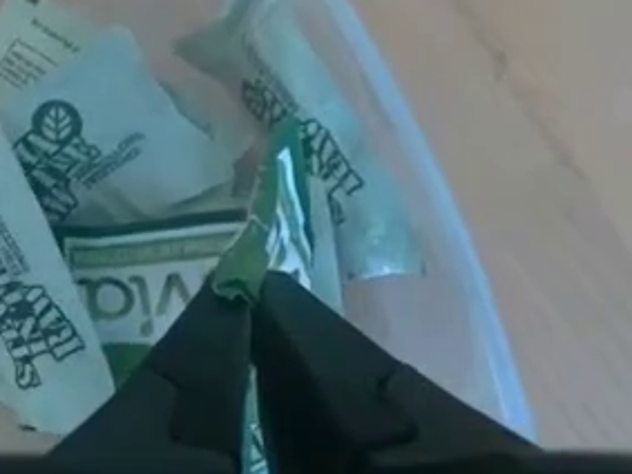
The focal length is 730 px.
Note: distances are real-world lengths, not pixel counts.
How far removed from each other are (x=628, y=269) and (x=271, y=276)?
8.7cm

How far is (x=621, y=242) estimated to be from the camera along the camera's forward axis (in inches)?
6.34

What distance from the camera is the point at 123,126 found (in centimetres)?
12.4

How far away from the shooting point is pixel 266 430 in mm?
90

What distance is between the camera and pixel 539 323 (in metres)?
0.159

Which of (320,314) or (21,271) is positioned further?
(21,271)

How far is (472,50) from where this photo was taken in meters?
0.155

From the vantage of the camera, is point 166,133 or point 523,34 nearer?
point 166,133

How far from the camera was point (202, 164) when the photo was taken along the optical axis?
129mm

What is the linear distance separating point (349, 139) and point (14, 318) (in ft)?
0.220

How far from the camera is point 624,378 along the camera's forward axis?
162 millimetres

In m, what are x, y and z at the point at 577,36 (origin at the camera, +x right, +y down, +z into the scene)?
(0.051, -0.041, 0.158)

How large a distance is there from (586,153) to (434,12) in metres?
0.042

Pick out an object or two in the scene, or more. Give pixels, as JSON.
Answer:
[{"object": "packet", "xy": [284, 193]}]

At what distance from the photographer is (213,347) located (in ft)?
0.264

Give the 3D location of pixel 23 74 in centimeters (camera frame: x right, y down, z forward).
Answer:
(-5.4, -3.0, 12.5)

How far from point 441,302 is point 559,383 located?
29 millimetres

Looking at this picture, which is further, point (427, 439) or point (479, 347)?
point (479, 347)
